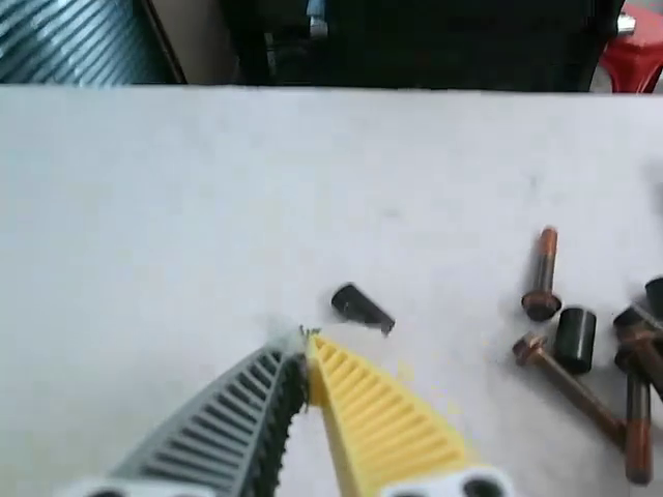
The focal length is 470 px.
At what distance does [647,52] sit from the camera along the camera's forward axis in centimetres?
128.2

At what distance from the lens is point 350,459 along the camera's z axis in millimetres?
87

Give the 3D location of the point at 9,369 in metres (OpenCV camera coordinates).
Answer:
(-0.177, 0.066, 0.256)

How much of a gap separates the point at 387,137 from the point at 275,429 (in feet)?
1.124

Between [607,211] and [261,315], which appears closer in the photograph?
[261,315]

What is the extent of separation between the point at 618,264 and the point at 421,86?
0.593 metres

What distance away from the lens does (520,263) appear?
11.92 inches

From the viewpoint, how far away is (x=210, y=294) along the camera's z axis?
29.1 centimetres

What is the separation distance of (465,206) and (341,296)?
13.1 centimetres

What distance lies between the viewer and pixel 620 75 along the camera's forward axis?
136.6 centimetres

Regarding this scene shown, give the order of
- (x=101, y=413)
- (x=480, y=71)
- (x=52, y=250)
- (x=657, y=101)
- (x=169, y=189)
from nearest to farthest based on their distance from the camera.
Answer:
(x=101, y=413) → (x=52, y=250) → (x=169, y=189) → (x=657, y=101) → (x=480, y=71)

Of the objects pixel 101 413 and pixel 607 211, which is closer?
pixel 101 413

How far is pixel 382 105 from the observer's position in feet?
1.458

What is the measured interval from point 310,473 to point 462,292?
0.138 metres

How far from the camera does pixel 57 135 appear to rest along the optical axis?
0.420 metres

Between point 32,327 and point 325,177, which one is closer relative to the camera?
point 32,327

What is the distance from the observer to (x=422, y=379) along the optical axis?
249 mm

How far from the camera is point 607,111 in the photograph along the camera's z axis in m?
0.431

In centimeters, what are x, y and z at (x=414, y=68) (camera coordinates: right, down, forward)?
(13.8, -30.4, 79.0)

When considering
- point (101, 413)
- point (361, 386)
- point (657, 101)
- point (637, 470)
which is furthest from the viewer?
point (657, 101)

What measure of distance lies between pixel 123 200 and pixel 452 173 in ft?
0.833

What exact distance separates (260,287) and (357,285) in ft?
0.201

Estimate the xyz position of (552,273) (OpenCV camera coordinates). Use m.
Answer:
(0.132, 0.015, 0.283)
